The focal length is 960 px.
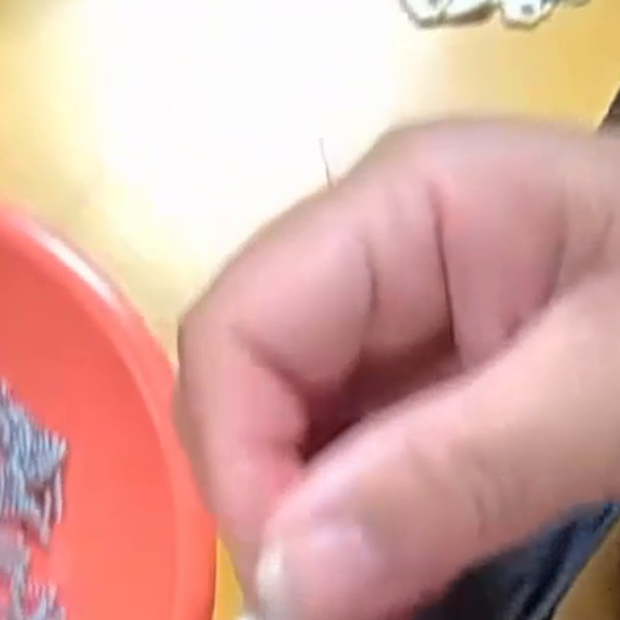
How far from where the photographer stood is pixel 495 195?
0.135 metres

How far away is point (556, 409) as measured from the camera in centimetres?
12.8

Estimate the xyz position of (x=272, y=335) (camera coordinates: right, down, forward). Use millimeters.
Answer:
(-5, 4, 131)

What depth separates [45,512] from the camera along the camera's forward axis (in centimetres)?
23.2

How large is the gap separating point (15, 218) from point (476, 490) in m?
0.159

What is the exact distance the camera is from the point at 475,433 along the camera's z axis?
0.127m

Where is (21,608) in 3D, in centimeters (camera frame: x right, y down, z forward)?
(-6.9, 7.2, 22.2)

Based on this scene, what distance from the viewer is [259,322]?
0.130m

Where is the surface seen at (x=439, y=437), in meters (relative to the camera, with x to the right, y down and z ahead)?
(0.017, 0.017, 0.127)

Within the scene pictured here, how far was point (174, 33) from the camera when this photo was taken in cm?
39.0

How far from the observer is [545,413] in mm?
128

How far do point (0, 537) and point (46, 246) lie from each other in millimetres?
74

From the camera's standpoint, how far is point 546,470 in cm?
12.6

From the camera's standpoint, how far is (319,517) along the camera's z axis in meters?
0.124
